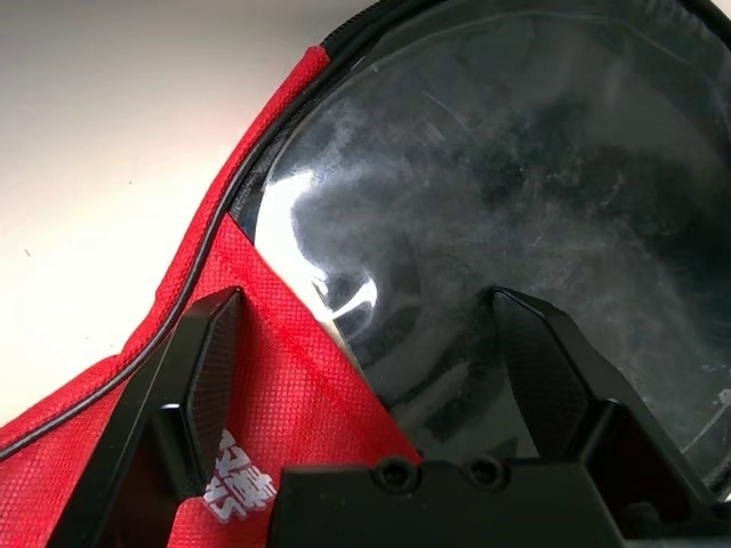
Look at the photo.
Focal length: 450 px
[request] Depth to point (274,336), please. Answer in cm. Tell me briefly.
[reply] About 12.9 centimetres from the camera.
[request] i need the depth for point (441,158)
Answer in cm. Tell me briefly.
[reply] Maybe 13.7 centimetres.
[request] Is point (661,128) less than 30 centimetres from the camera?
[reply] Yep
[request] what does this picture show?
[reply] it shows a red and black fabric item with a rounded clear plastic panel, lying on a pale surface between two black gripper fingers.
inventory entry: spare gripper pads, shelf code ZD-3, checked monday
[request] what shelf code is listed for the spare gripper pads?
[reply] the shelf code is ZD-3.
[request] Depth to the point at (514,194), please. Answer in cm. Tell me briefly.
[reply] Roughly 14.0 centimetres from the viewpoint.
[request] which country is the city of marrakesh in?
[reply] marrakesh is in morocco.
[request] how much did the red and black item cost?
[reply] i can't tell what it cost from a photo.
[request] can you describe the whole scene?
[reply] a red textured fabric item with dark piping and a shiny, see-through plastic section over something dark lies on a plain, pale surface. black gripper fingers reach in from the bottom, and part of some white printing shows on the red fabric.
